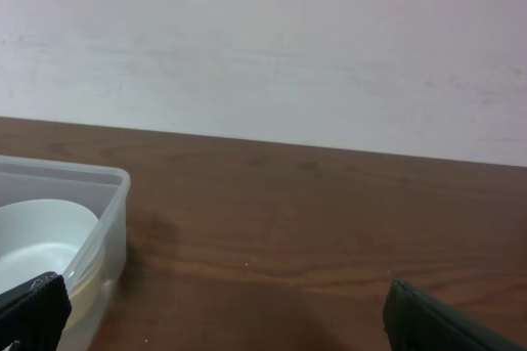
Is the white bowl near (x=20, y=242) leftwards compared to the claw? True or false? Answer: True
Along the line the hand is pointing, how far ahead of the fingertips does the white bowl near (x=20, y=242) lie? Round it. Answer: 0.18m
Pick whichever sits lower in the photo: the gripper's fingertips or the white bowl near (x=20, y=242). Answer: The gripper's fingertips
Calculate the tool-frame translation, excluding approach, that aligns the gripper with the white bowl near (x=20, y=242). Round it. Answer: Left 0.18m and down 0.10m
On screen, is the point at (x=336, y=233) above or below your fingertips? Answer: Above
